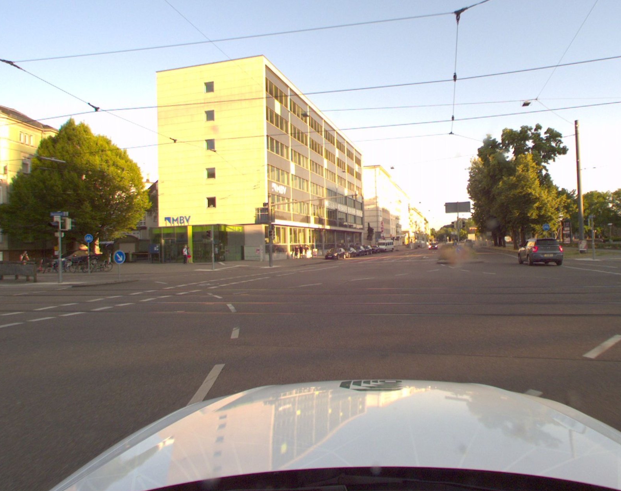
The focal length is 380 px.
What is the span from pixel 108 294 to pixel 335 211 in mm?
55364

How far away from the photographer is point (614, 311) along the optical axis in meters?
6.56

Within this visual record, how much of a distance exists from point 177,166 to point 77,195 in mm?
10163

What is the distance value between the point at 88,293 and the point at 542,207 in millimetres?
40976

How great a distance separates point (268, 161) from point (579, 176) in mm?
32008

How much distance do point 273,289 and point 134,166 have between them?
41.5 metres

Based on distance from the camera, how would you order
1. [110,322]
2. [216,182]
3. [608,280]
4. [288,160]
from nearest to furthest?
[110,322] → [608,280] → [216,182] → [288,160]

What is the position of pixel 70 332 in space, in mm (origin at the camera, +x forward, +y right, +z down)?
(7781, -4320, 1559)

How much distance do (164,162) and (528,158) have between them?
4184cm

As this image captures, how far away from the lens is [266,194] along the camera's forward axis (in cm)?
4311

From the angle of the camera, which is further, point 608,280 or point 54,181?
point 54,181

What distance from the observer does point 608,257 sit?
26.4 metres

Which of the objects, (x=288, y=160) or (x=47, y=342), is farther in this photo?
(x=288, y=160)

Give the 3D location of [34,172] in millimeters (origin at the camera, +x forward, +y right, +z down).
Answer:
(40050, -25527, -6875)

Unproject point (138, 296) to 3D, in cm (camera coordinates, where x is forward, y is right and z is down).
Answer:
(1334, -542, 163)

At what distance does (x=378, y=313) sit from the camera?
7.96 meters

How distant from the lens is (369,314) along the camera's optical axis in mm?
7709

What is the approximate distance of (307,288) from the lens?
1315 cm

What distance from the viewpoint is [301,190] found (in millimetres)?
52965

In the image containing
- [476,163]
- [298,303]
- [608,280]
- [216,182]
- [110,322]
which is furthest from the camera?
[476,163]

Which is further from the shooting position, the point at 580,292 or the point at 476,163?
the point at 476,163

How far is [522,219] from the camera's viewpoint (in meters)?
40.4

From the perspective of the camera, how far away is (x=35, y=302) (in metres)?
13.3
